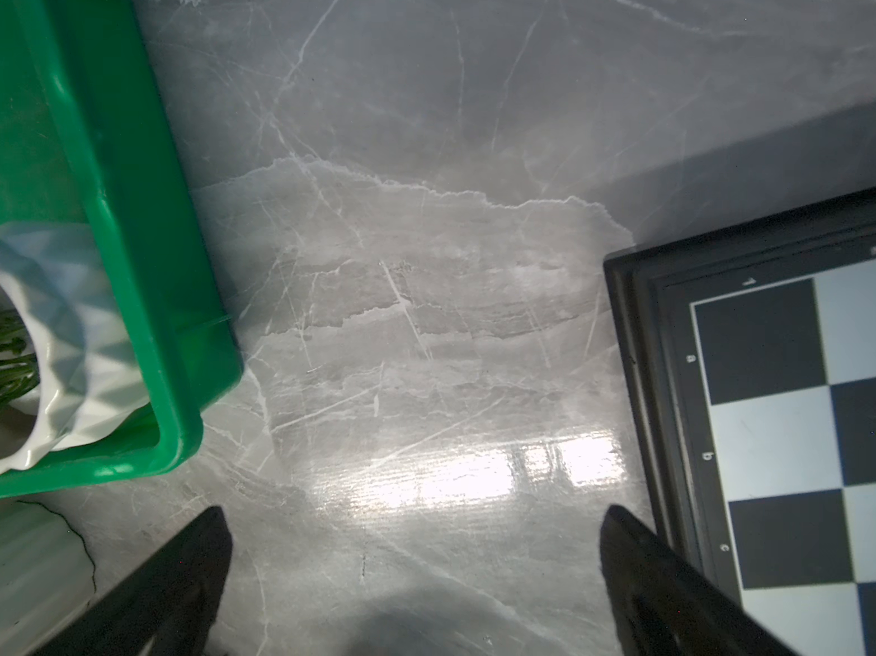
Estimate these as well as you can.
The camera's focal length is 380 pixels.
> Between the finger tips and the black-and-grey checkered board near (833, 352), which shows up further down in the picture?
the finger tips
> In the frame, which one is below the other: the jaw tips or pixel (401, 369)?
the jaw tips
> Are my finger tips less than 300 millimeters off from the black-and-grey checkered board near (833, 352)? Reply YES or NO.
YES
